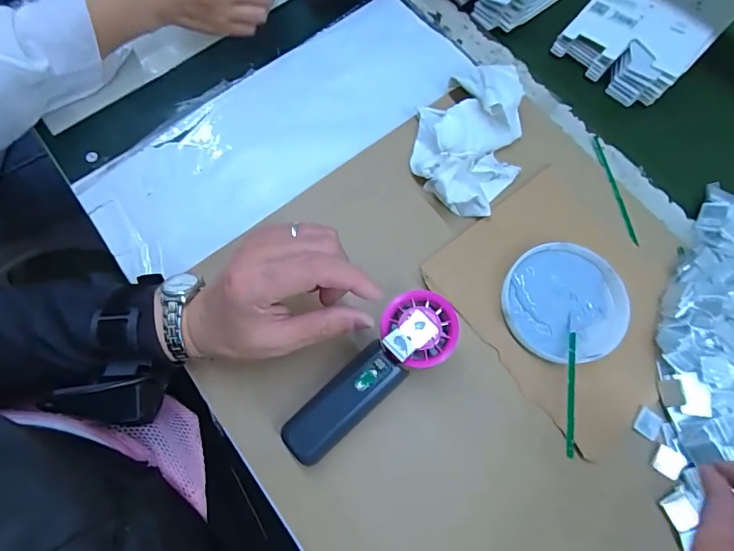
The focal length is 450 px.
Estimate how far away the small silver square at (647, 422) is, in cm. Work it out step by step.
Endpoints: (634, 418), (661, 433)
Physical size: about 2.4 cm
Size in the image = sqrt((661 - 634)^2 + (433 - 418)^2) = 31 px
Depth = focal length * physical size / size in the image = 450 * 2.4 / 31 = 34.8 cm
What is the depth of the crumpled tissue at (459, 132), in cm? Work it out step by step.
Endpoints: (477, 66), (477, 217)
Physical size: about 14.0 cm
Size in the image = 217 - 66 = 151 px
Depth = focal length * physical size / size in the image = 450 * 14.0 / 151 = 41.7 cm
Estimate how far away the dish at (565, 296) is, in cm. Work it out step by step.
Endpoints: (500, 302), (630, 302)
Physical size: about 11.0 cm
Size in the image = 630 - 500 = 130 px
Depth = focal length * physical size / size in the image = 450 * 11.0 / 130 = 38.1 cm
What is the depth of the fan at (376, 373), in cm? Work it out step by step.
Endpoints: (448, 300), (293, 456)
Physical size: about 16.6 cm
Size in the image = sqrt((448 - 293)^2 + (456 - 300)^2) = 220 px
Depth = focal length * physical size / size in the image = 450 * 16.6 / 220 = 34.0 cm
